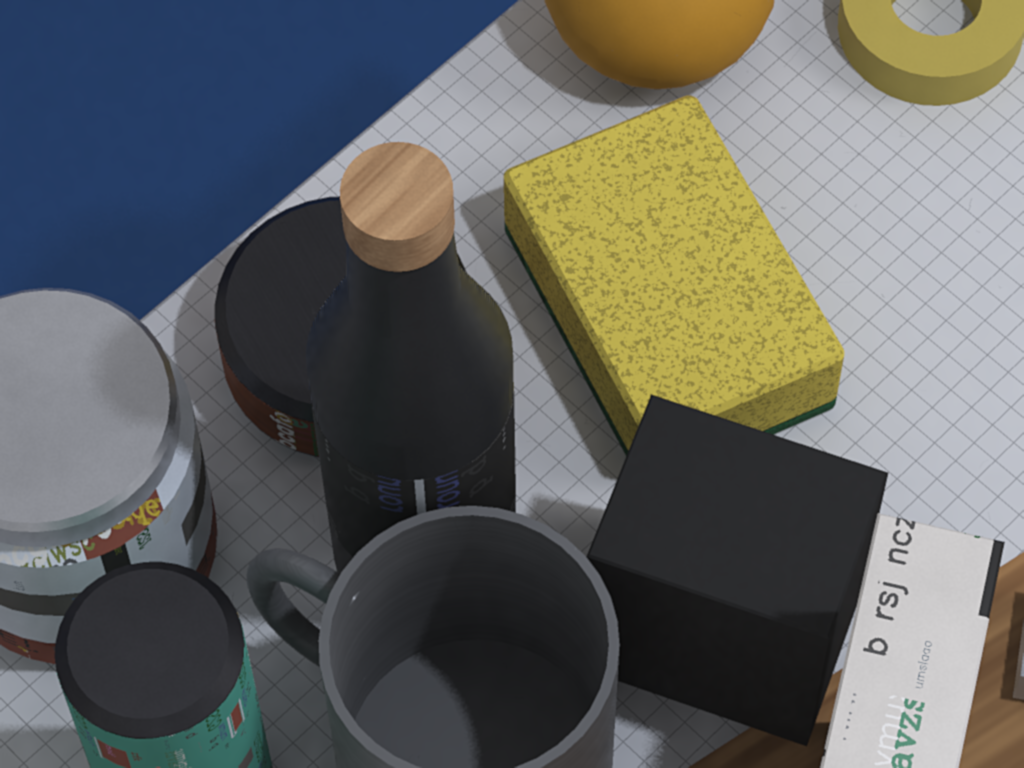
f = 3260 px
Prompt: Camera-to-mug at (456, 644) range, in inches? Number only.
Response: 41.1

Prompt: what depth is the box at (734, 566) at
(Unit: inches) Number only.
Response: 37.8

Prompt: What's the distance from my viewpoint to pixel (309, 368), in inches? Number only.
Response: 36.9

Prompt: Out of the bottle at (407, 360) and the sponge at (670, 276), which one is the farther away?
Response: sponge

Prompt: How far off is pixel (896, 481) from whoever took this picture, in inches? Number only.
Response: 42.3

